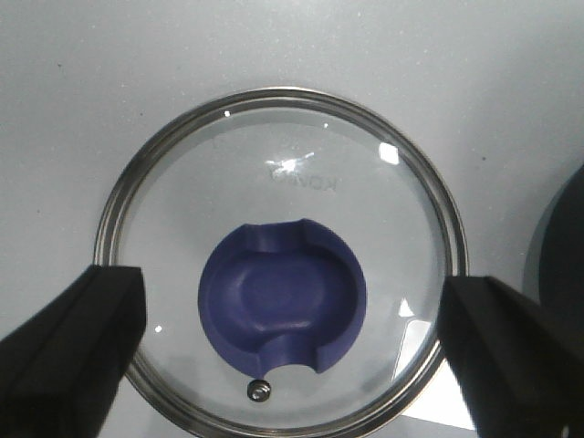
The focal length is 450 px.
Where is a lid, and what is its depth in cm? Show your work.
Location: (278, 166)
Endpoints: (96, 262), (464, 262)
Apparent span = 464 - 96 = 368 px
True span ≈ 17.8 cm
Distance from the camera = focal length × true span / apparent span = 450 × 17.8 / 368 = 21.8 cm
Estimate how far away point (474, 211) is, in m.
0.224
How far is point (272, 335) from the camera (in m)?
0.171
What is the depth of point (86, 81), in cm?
22.1
